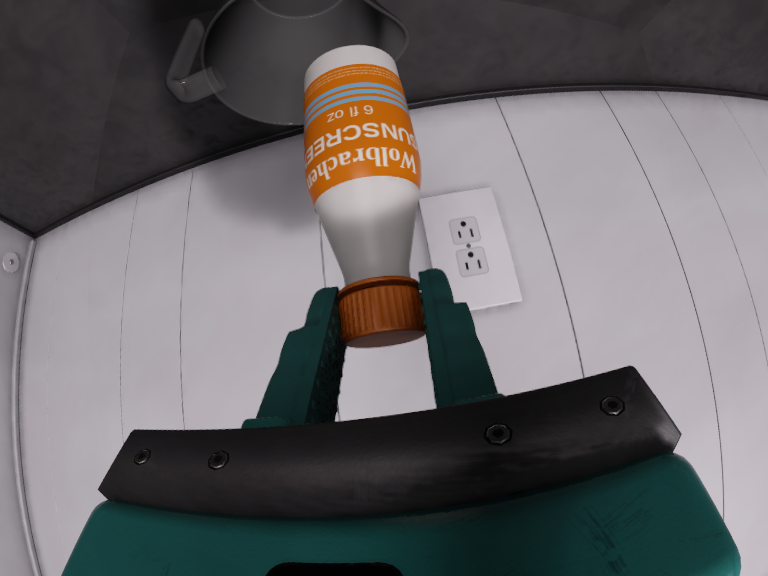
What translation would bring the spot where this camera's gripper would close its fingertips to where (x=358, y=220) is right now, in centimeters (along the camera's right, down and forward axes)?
(-0.9, -3.0, -1.2)

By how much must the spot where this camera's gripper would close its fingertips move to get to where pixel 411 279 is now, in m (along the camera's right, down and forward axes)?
(0.011, -0.008, -0.017)

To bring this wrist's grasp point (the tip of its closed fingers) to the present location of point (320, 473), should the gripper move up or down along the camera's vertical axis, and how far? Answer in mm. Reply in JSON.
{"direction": "down", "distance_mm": 25}

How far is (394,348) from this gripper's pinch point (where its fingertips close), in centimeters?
20.5

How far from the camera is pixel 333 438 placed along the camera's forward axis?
6.2cm

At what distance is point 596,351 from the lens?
0.318 m

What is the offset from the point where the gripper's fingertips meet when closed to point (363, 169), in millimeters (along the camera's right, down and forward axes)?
(-7, -51, -11)

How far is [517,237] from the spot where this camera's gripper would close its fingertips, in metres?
0.258

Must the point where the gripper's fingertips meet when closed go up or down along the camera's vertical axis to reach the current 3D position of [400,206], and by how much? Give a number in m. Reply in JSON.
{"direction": "up", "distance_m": 0.036}

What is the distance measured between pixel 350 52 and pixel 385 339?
14.2 cm

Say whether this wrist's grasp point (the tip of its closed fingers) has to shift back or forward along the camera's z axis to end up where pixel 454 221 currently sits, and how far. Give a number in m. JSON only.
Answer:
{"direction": "forward", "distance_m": 0.219}

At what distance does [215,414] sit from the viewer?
356mm

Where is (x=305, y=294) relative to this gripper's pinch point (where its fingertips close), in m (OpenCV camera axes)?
(-0.080, 0.002, 0.228)

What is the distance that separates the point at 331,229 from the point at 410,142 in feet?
0.168

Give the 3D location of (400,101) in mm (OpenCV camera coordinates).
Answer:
(8, -87, 161)

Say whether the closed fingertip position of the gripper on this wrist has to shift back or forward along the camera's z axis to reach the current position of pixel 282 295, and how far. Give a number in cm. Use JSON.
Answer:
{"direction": "forward", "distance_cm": 23.1}

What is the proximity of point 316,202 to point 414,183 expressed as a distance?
0.041 m

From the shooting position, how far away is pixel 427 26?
32.0 centimetres

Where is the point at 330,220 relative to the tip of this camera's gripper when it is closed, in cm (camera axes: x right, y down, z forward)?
(-2.1, -3.1, -0.6)

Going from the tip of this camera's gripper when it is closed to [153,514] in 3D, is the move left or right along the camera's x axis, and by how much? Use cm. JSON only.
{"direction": "left", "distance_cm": 4.0}
